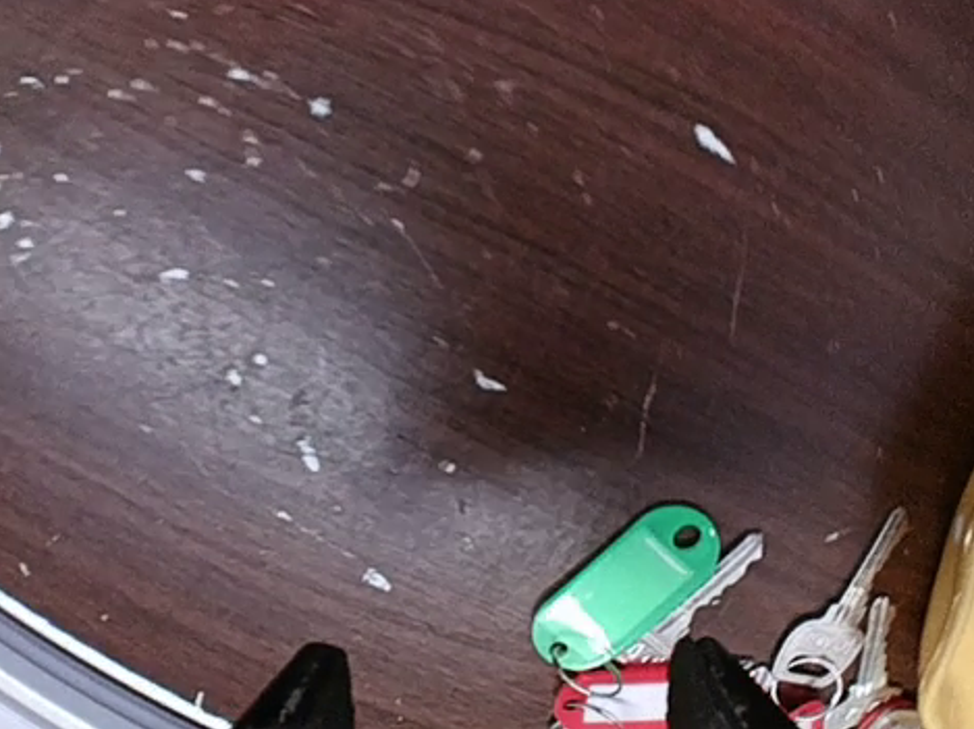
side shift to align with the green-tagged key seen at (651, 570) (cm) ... right by 3.2
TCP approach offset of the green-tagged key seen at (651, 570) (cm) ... 4.7
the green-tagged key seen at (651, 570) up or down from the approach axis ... down
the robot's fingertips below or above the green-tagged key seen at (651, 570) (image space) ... below
